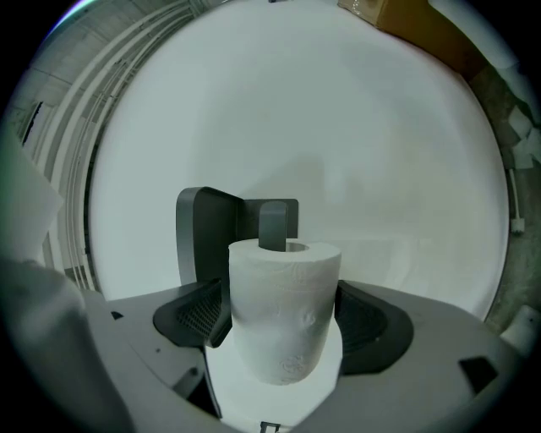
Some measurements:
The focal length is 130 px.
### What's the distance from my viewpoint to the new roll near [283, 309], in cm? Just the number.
5.9

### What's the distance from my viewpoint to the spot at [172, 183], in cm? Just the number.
19.8

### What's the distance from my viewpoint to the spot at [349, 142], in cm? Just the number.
14.9

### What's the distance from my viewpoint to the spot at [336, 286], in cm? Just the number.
7.2

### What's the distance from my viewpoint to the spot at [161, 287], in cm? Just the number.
21.4

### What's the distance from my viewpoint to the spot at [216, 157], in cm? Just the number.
18.2

